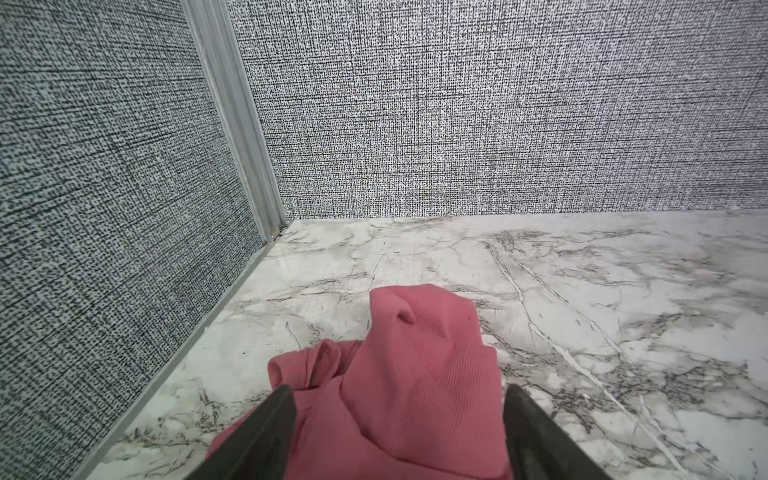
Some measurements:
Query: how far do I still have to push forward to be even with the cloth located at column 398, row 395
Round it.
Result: The cloth located at column 398, row 395 is 0.04 m ahead.
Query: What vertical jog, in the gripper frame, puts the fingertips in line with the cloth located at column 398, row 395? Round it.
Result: Shift 0.05 m down.
